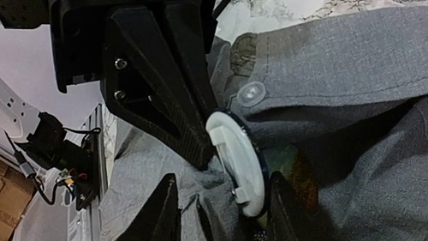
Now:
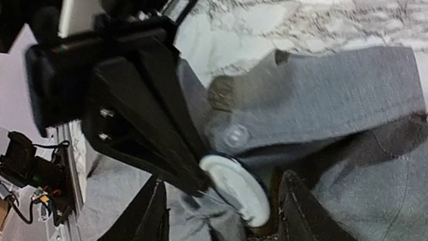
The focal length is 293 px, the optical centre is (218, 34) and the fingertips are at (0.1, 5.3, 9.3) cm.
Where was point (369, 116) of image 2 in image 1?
[416, 82]
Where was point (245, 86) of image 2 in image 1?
[270, 43]
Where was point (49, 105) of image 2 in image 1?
[66, 53]
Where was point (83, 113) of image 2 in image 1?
[101, 69]
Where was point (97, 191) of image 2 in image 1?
[122, 173]
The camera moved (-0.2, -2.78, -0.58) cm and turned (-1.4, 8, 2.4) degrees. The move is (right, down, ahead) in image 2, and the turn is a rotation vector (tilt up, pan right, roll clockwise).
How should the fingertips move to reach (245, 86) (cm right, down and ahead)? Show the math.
Match in image 1: (270, 43)
Lens distortion: small
Without the rotation = (270, 43) rotated by (1.4, -8, -2.4) degrees = (229, 34)
Parallax in y = 34 − 86 = -52 px
Pixels from centre = 34 − 34 = 0 px
Depth = (focal length × move down − pixels from centre × move ahead) / parallax = (293 × (-2.78) − 0 × (-0.58)) / (-52) = (-814.54 − 0) / (-52) = -814.54 / (-52) = 15.7 cm
Right of the camera = (x − centre x) × depth / focal length = (245 − 218) × 15.7 / 293 = 1.4 cm
Down from the camera = (y − centre y) × depth / focal length = (86 − 34) × 15.7 / 293 = 2.8 cm
Offset = (right, down, depth) − fingertips = (1.4, 2.8, 15.7) − (0.1, 5.3, 9.3) = (1.3, -2.5, 6.4) cm
If I closed now, would that point be between the fingertips? no
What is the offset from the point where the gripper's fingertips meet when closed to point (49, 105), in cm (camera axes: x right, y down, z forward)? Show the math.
Match in image 1: (66, 53)
Lens distortion: too large to triangulate
Estimated depth ≈ 13.5 cm
Right of the camera ≈ -9.1 cm
Down from the camera ≈ 3.8 cm
Offset = (right, down, depth) − fingertips = (-9.1, 3.8, 13.5) − (0.1, 5.3, 9.3) = (-9.2, -1.5, 4.2) cm
If I closed now, would that point be between the fingertips? no
